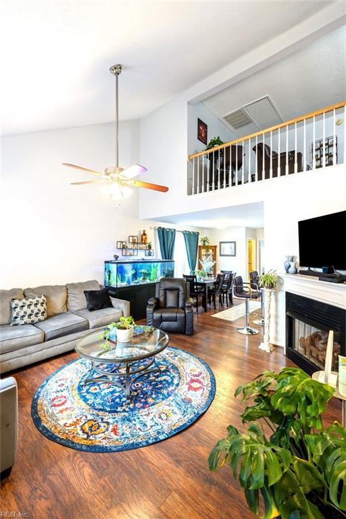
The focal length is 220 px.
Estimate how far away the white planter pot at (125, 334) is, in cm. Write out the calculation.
Edges: (116, 335), (133, 335)
Physical size ≈ 20.5 cm
Size in pixels = 133 − 116 = 17 px
Depth = focal length × physical size ÷ size in pixels = 220 × 20.5 ÷ 17 = 265.3 cm
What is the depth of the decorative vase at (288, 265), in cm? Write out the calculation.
Edges: (290, 255), (285, 273)
Physical size ≈ 26.7 cm
Size in pixels = √((290 − 285)² + (273 − 255)²) = 19 px
Depth = focal length × physical size ÷ size in pixels = 220 × 26.7 ÷ 19 = 309.2 cm
